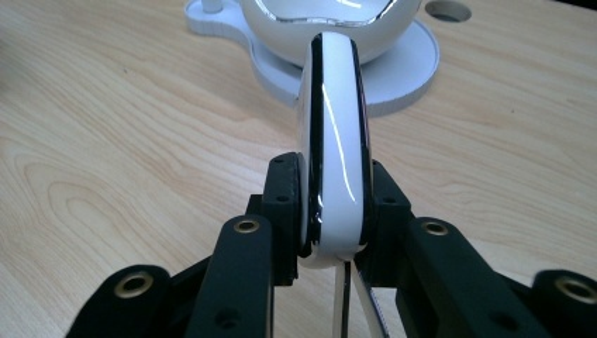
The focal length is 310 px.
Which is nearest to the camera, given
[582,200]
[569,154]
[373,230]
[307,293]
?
[373,230]

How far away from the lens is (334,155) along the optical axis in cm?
8.1

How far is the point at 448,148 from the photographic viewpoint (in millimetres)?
224

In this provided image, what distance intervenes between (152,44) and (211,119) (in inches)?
5.05

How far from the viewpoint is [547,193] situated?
7.95 inches

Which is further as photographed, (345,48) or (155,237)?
(155,237)

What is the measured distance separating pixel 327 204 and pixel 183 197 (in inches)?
5.91

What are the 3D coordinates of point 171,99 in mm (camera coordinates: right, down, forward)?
(-106, -58, 256)

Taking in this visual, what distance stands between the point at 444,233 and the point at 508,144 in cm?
20.1

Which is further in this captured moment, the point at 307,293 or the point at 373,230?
the point at 307,293

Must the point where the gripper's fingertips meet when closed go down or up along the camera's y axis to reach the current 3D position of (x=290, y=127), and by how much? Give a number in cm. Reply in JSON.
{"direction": "up", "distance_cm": 3.8}

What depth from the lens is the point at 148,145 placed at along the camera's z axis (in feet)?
0.744

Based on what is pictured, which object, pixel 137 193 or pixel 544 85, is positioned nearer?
pixel 137 193

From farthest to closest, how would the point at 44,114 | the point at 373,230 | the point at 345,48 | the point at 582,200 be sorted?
1. the point at 44,114
2. the point at 582,200
3. the point at 345,48
4. the point at 373,230

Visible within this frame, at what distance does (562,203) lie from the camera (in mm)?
198

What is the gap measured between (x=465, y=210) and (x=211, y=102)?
0.672 ft

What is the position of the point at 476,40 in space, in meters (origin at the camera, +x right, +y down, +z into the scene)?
(0.179, -0.129, 0.304)

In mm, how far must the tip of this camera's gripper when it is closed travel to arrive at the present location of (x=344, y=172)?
34

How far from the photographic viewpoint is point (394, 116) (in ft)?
0.797

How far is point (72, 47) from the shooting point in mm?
301

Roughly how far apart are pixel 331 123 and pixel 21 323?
19.3 cm

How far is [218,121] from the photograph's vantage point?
0.240 meters

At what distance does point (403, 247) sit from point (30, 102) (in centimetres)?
31.7

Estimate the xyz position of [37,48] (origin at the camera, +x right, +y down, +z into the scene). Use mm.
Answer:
(-256, -118, 299)

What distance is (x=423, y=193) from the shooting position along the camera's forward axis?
0.202 m

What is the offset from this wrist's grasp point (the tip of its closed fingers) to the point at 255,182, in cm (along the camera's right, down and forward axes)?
(-3.8, 0.3, 9.5)

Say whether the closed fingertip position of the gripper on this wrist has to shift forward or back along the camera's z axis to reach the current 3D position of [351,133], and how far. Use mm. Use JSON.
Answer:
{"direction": "back", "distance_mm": 29}
